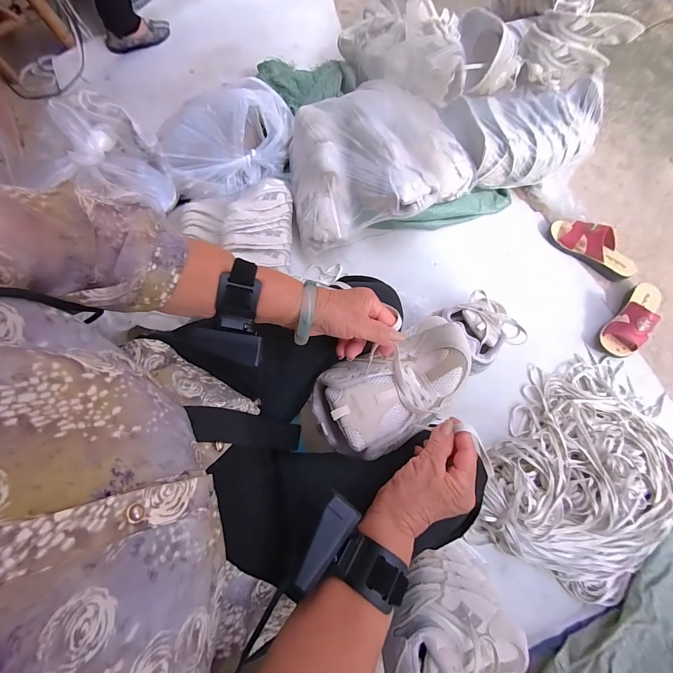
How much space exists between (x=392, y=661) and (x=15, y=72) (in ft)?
6.498

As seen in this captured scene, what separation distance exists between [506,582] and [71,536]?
938 mm

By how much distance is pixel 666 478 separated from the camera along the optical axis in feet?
2.209

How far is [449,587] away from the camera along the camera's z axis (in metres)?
0.442

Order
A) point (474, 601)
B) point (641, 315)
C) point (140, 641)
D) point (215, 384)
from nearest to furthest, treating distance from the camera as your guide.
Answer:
point (140, 641) < point (215, 384) < point (474, 601) < point (641, 315)

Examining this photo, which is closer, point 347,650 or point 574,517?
point 347,650

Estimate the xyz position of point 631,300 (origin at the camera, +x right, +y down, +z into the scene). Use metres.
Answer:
(0.757, -0.092, 0.822)

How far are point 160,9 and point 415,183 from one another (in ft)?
4.129

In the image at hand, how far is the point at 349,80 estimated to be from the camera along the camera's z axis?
1.042m

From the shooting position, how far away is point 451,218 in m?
0.911

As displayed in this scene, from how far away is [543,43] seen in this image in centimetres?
75.4

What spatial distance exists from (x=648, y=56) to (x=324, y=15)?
1.166 m

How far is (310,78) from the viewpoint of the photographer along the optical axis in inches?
40.43

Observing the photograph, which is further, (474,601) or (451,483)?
(474,601)

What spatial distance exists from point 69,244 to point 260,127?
70.5 centimetres

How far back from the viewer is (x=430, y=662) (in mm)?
375

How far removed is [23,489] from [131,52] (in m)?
1.636

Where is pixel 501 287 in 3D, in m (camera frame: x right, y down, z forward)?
(0.447, -0.133, 0.870)

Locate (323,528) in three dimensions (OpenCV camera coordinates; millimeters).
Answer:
(-10, 151, 251)

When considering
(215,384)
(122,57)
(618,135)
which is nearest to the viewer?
(215,384)

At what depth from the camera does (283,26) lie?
121.2cm

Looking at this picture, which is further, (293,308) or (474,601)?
(474,601)

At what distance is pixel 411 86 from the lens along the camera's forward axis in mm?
848
